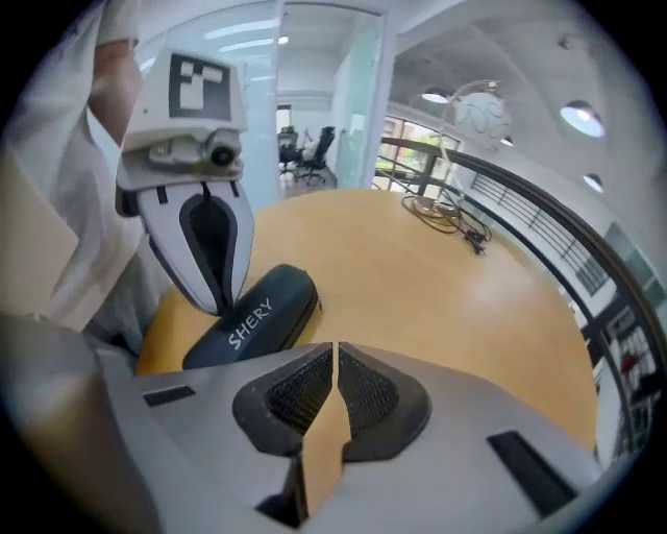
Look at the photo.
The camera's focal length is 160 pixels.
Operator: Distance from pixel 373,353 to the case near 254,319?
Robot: 3.9 inches
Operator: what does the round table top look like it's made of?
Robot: light wood
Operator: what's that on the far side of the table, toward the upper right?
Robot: a lamp with a coiled cord
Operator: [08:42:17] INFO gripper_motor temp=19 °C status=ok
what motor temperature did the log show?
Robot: the log shows the gripper motor at 19 °C.
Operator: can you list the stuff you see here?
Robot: there's a round table, a dark case, a lamp with a cord, two grippers, a railing, office chairs, ceiling lights and part of a person.
